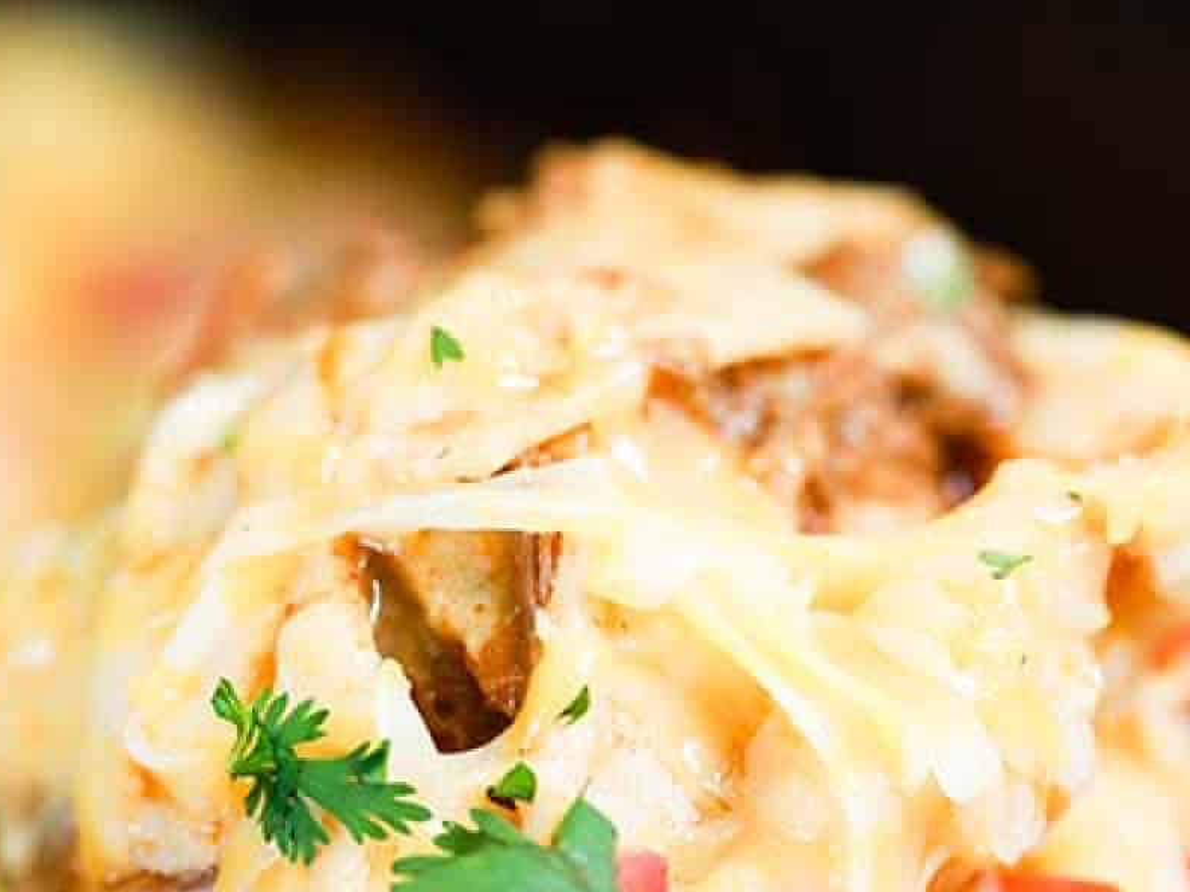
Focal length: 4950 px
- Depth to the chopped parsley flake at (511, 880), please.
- 0.246 meters
